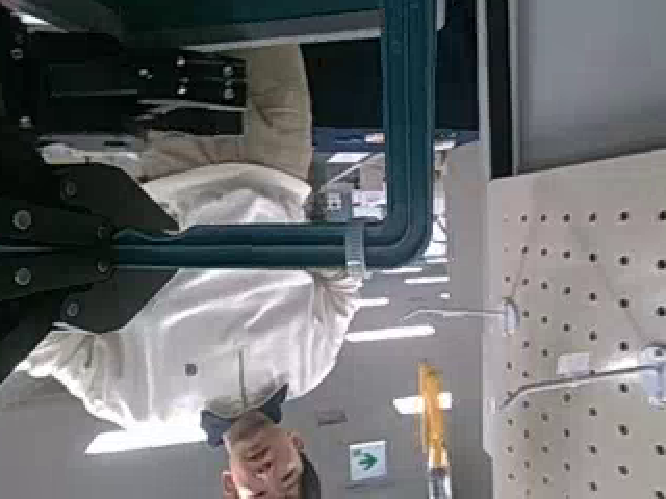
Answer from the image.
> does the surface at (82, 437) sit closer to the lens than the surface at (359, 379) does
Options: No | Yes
Yes
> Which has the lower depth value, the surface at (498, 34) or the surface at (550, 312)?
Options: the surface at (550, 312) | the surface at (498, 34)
the surface at (550, 312)
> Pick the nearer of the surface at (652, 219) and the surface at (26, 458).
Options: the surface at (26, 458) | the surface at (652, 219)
the surface at (652, 219)
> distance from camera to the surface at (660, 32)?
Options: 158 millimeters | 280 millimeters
280 millimeters
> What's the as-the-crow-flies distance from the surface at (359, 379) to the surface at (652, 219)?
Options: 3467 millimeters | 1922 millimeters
3467 millimeters
